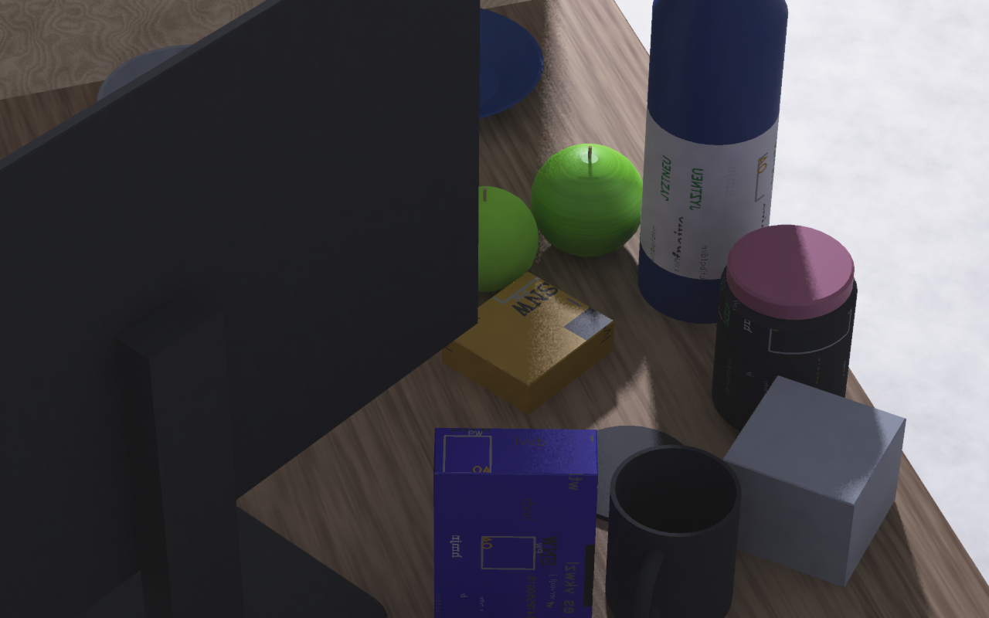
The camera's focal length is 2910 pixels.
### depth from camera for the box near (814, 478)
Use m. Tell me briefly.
1.79 meters.

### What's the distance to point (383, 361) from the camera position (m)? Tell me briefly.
1.79 meters or so.

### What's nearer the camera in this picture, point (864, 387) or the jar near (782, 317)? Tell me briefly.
The jar near (782, 317), by the look of it.

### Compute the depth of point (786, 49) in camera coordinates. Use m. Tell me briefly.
3.74 meters.

